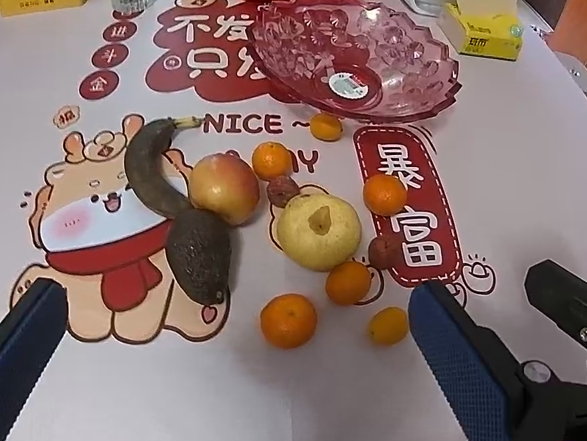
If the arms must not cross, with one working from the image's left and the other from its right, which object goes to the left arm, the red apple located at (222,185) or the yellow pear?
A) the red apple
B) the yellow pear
A)
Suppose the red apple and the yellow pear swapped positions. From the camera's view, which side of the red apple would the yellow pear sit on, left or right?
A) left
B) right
A)
